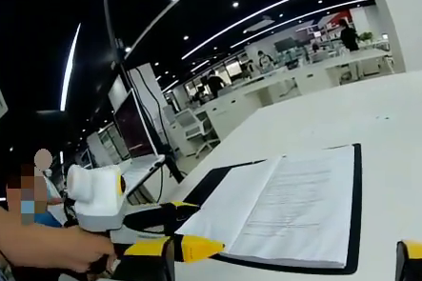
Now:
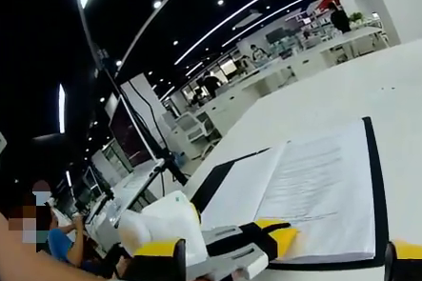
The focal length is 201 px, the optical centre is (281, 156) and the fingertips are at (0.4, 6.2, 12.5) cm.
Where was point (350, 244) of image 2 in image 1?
[325, 253]
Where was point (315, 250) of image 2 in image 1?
[295, 254]
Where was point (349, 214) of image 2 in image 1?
[328, 227]
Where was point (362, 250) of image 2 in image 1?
[335, 259]
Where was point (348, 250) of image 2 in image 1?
[323, 258]
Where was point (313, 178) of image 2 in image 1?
[302, 193]
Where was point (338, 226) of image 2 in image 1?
[317, 236]
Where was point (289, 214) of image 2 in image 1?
[276, 220]
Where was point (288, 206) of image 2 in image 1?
[276, 213]
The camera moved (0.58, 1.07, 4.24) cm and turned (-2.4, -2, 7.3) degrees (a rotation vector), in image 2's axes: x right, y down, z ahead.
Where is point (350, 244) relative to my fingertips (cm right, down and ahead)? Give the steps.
In image 1: (325, 253)
Lens distortion: too large to triangulate
Depth ≈ 19.2 cm
Right of the camera ≈ 7.3 cm
Down from the camera ≈ 9.4 cm
From the fingertips = (right, down, depth) - fingertips = (7.3, 9.4, 19.2) - (0.4, 6.2, 12.5) = (6.9, 3.2, 6.7) cm
Between the fingers? no
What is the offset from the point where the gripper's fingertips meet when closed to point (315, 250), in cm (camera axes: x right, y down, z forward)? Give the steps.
In image 1: (295, 254)
Lens distortion: too large to triangulate
Depth ≈ 20.9 cm
Right of the camera ≈ 3.9 cm
Down from the camera ≈ 10.6 cm
From the fingertips = (right, down, depth) - fingertips = (3.9, 10.6, 20.9) - (0.4, 6.2, 12.5) = (3.5, 4.4, 8.4) cm
Between the fingers? no
